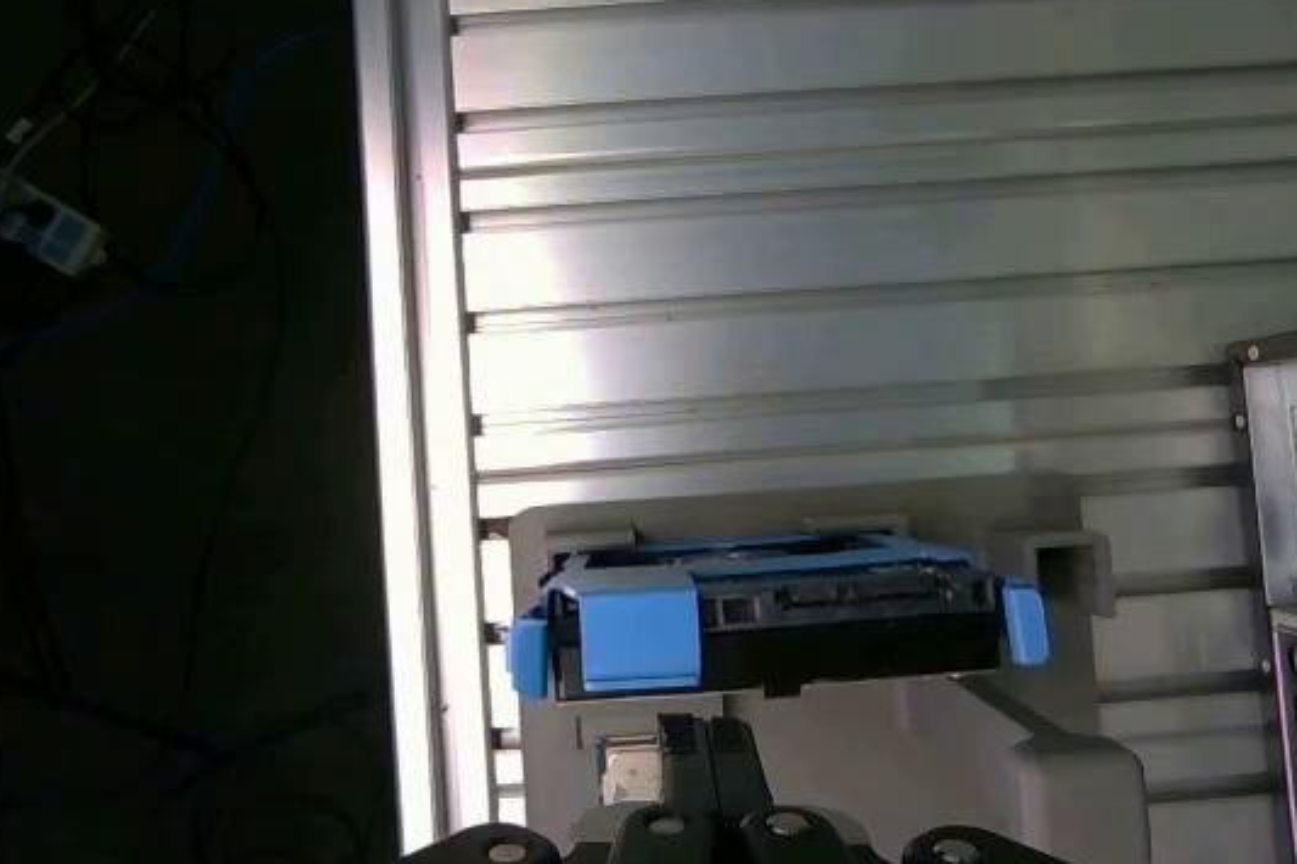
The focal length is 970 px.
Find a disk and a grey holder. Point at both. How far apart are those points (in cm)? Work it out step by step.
Disk: pixel (777, 638), depth ≈ 21.4 cm
Grey holder: pixel (1069, 758), depth ≈ 22.6 cm
Offset across the image ≈ 7.8 cm
Depth offset = 22.6 - 21.4 = 1.2 cm
Straight-line distance = sqrt(offset across the image^2 + depth offset^2) = sqrt(7.8^2 + 1.2^2) = 7.9 cm
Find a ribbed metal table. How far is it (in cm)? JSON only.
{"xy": [840, 164], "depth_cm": 38.0}
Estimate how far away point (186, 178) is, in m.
1.21
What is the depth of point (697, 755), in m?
0.14
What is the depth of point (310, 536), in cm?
118.2
